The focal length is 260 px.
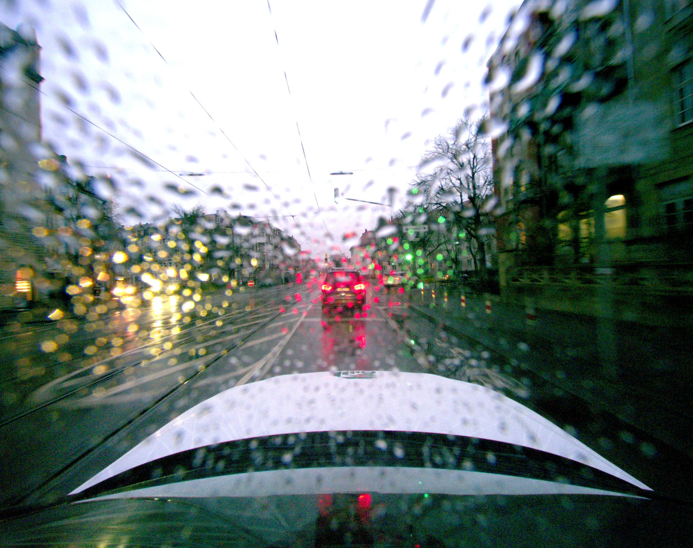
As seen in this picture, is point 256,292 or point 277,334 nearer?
point 277,334

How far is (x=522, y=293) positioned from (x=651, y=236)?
3.47m

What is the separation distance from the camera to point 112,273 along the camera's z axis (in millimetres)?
40623

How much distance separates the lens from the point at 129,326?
9080mm

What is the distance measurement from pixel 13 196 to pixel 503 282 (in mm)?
27676

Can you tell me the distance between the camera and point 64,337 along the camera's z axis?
25.4 feet

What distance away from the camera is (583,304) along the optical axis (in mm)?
7022

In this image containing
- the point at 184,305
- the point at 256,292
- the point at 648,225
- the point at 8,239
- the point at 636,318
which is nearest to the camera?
the point at 636,318

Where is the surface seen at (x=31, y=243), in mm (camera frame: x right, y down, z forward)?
(-20528, -1808, 16618)

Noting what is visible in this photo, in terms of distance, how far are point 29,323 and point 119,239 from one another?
83.5ft

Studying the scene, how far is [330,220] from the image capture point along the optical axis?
91.7ft

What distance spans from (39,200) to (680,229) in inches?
1212

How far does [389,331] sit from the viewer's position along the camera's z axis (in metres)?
7.06

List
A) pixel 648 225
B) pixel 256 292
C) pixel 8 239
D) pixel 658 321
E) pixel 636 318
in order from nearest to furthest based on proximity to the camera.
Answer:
pixel 658 321 < pixel 636 318 < pixel 648 225 < pixel 8 239 < pixel 256 292

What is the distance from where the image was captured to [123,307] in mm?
17420

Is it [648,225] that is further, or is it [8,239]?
[8,239]

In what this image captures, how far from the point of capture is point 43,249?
17.3m

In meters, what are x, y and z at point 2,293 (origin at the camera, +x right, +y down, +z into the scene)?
(-20.25, 1.21, 15.04)

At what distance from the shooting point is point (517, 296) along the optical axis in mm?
9575

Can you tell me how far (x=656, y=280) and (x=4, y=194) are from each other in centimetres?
2923

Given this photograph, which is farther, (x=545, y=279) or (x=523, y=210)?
(x=523, y=210)

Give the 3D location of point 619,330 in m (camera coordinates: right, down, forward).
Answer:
(5.50, 1.18, 5.32)

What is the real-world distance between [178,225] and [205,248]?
4245 mm
